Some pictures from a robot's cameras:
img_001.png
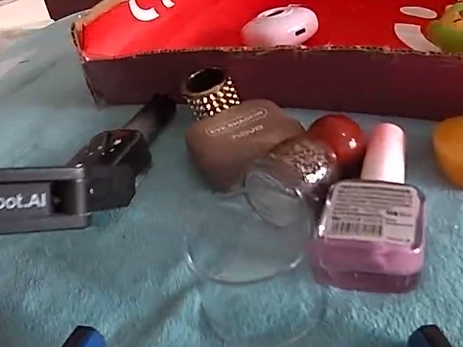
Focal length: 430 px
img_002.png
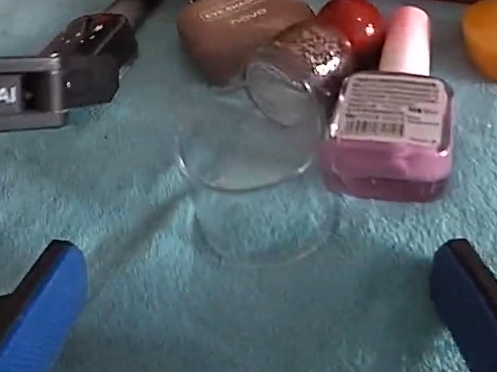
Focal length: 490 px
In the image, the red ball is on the right.
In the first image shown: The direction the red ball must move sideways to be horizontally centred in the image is left.
